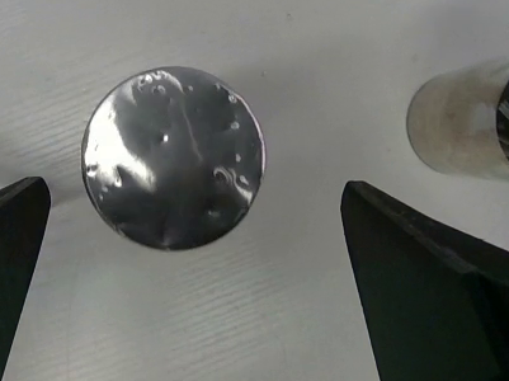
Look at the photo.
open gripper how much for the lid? 54 mm
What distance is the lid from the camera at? 147 mm
